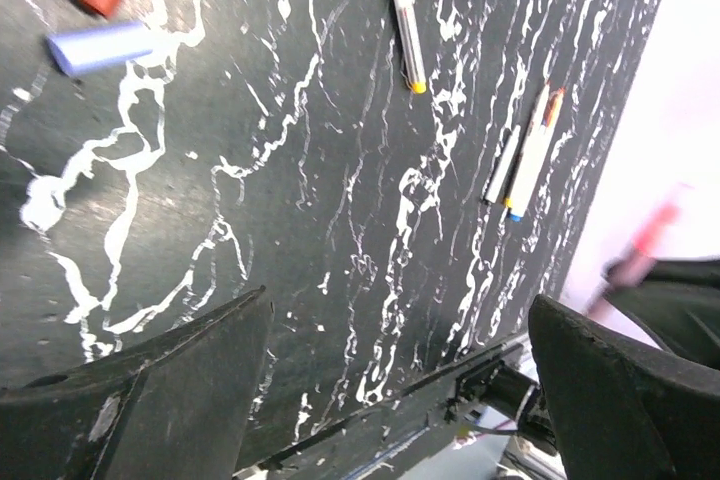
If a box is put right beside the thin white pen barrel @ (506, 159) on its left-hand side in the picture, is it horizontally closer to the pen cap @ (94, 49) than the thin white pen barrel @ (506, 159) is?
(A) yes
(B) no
A

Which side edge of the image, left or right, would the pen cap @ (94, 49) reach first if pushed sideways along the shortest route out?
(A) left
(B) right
A

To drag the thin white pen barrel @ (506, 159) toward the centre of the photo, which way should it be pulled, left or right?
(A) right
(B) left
B

